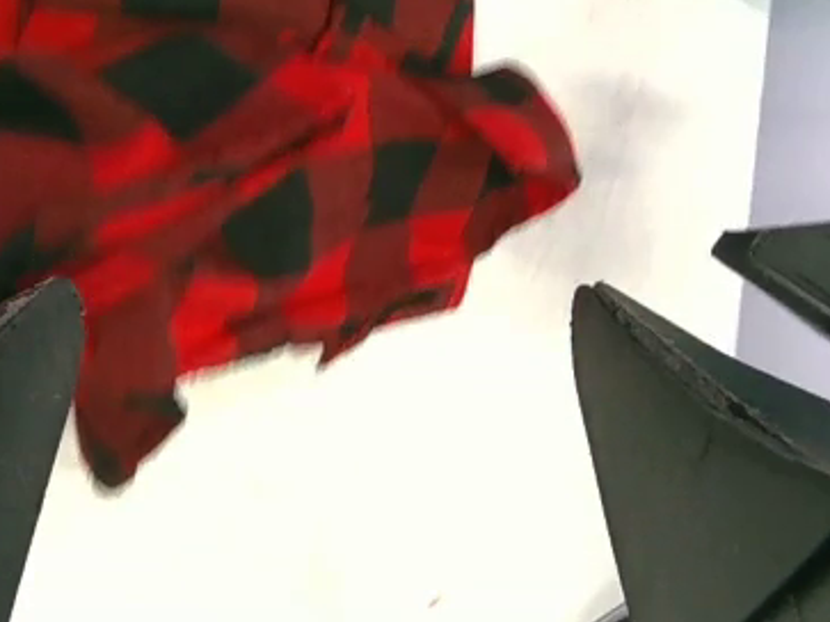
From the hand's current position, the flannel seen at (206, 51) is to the left.
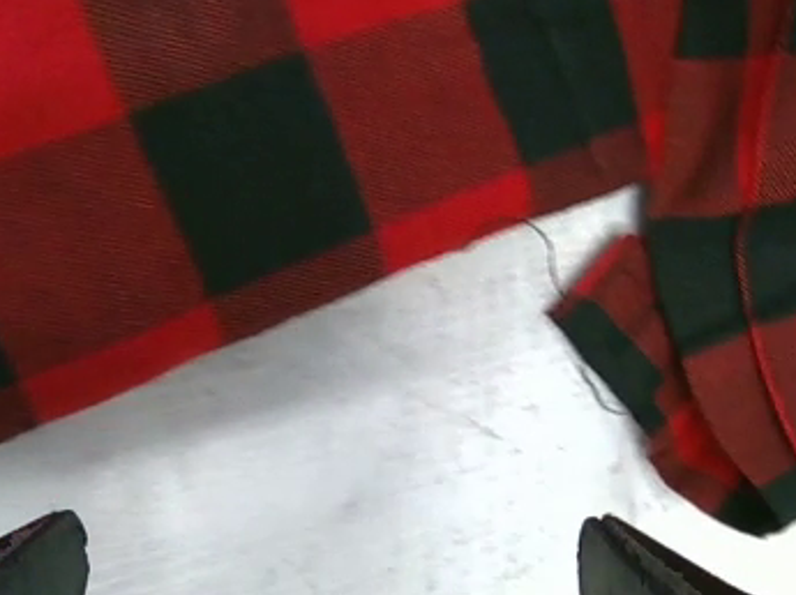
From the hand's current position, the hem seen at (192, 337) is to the left.
